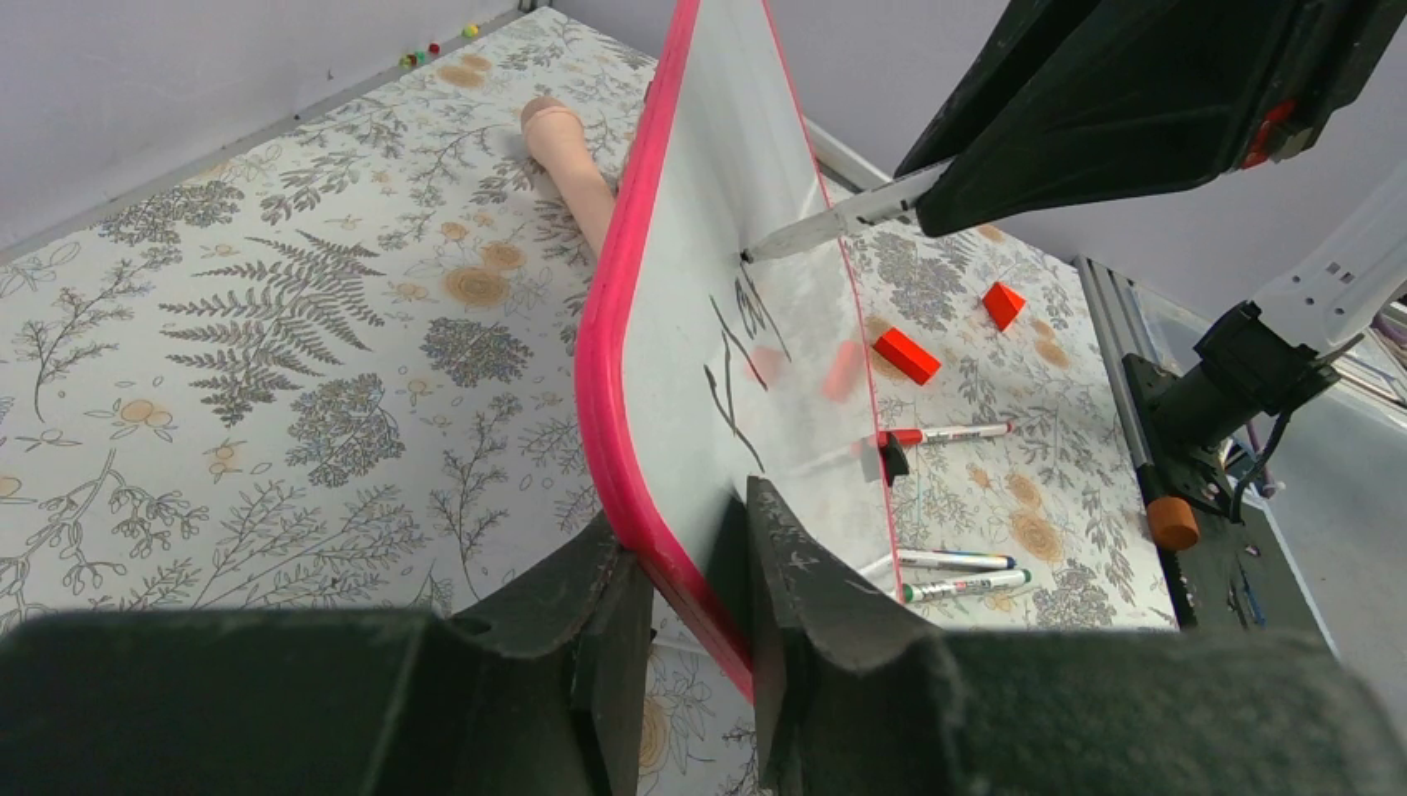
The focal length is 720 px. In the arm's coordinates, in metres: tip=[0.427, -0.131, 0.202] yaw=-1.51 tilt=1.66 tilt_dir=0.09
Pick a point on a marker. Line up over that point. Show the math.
Marker: at (974, 584)
Going straight down, the gripper lands at: (696, 495)
Gap right in the image ≈ 0.237 m
Gap up in the image ≈ 0.137 m (measured in the arm's xy plane; from this camera angle, the point appears below the landing spot)
Image right, in the arm's axes = (cos(yaw), sin(yaw)) = (cos(-1.51), sin(-1.51)) = (0.061, -0.998)
Image up, in the arm's axes = (-sin(yaw), cos(yaw)) = (0.998, 0.061)
Move = gap right · image right + gap up · image up = 0.237 · (0.061, -0.998) + 0.137 · (0.998, 0.061) = (0.151, -0.228) m
New position = tip + move = (0.427, -0.131) + (0.151, -0.228) = (0.578, -0.359) m
Length of the move = √(0.151² + (-0.228)²) = 0.273 m
Already lined up (within 0.02 m)? 0.273 ≥ 0.02, so no
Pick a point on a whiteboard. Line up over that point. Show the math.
Whiteboard: at (725, 390)
Going straight down, the gripper lands at: (696, 495)
Gap right in the image ≈ 0.002 m
Gap up in the image ≈ 0.022 m
Image right, in the arm's axes = (cos(yaw), sin(yaw)) = (cos(-1.51), sin(-1.51)) = (0.061, -0.998)
Image up, in the arm's axes = (-sin(yaw), cos(yaw)) = (0.998, 0.061)
Move = gap right · image right + gap up · image up = 0.002 · (0.061, -0.998) + 0.022 · (0.998, 0.061) = (0.022, -0.001) m
New position = tip + move = (0.427, -0.131) + (0.022, -0.001) = (0.449, -0.132) m
Length of the move = √(0.022² + (-0.001)²) = 0.022 m
Already lined up (within 0.02 m)? 0.022 ≥ 0.02, so no
